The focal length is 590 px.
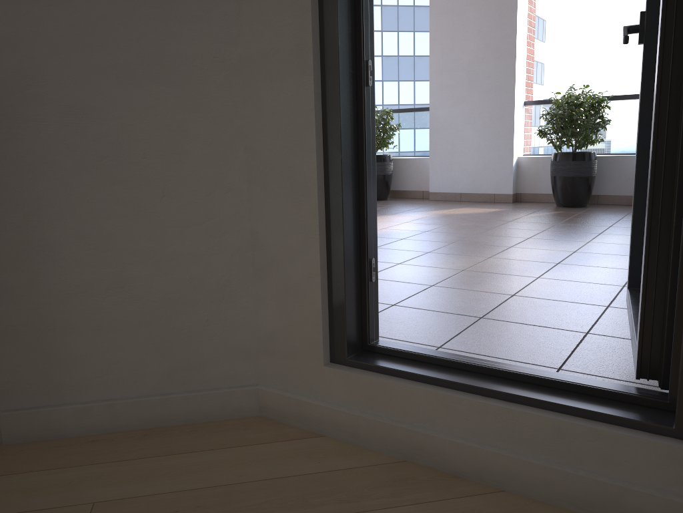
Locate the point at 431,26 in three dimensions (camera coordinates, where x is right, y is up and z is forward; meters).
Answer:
(1.01, 2.60, 6.68)

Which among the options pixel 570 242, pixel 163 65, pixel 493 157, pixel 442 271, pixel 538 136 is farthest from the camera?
pixel 493 157

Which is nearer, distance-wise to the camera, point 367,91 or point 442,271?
point 367,91

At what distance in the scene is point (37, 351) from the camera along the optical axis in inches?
64.4

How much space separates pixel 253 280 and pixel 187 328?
0.77 ft

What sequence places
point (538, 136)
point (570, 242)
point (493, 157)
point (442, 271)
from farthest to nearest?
point (493, 157) > point (538, 136) > point (570, 242) > point (442, 271)

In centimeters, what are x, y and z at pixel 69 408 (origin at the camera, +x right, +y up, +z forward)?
(-77, -43, 167)

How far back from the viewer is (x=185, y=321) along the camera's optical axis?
1.70m

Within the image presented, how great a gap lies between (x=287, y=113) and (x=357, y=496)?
3.15 ft

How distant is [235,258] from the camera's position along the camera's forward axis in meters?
1.70

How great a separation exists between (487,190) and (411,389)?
18.0 ft

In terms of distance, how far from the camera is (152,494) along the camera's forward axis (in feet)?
4.57

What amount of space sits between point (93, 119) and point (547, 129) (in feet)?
17.8

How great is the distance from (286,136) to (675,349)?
104cm

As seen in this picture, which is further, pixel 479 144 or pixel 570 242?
pixel 479 144

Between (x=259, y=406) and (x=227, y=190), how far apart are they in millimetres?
649

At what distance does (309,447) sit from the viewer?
1.59 metres

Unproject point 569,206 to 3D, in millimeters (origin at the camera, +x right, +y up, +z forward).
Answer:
(2296, 499, 5944)

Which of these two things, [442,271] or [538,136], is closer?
[442,271]

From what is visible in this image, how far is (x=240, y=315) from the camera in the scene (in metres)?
1.73

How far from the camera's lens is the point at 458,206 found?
6317 millimetres

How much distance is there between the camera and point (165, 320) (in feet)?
5.54

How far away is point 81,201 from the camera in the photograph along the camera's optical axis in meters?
1.59
